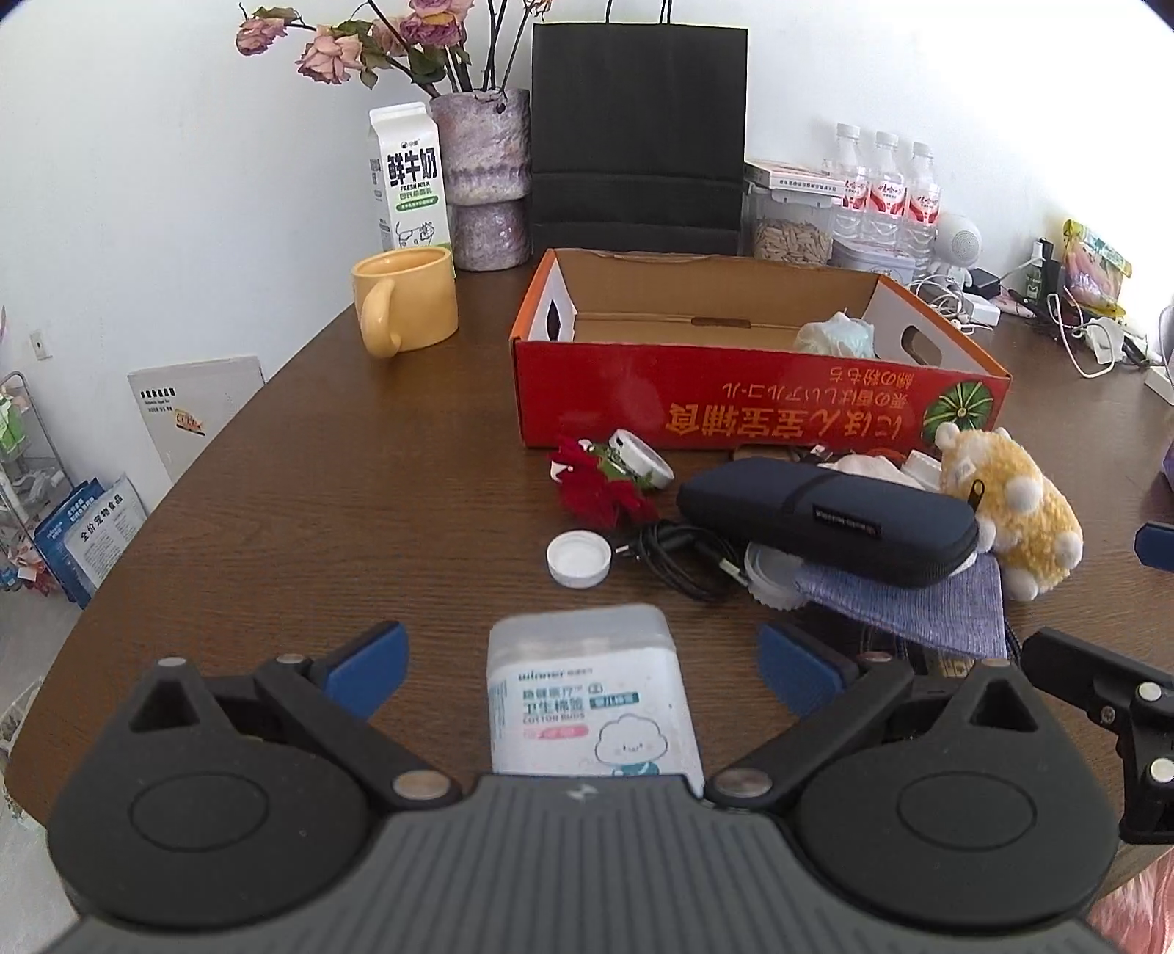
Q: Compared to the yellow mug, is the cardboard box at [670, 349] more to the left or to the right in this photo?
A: Right
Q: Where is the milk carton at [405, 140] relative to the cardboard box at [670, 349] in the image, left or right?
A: Left
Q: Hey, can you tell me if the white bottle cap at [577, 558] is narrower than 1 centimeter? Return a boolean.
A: False
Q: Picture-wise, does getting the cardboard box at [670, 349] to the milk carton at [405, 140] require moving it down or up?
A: Up
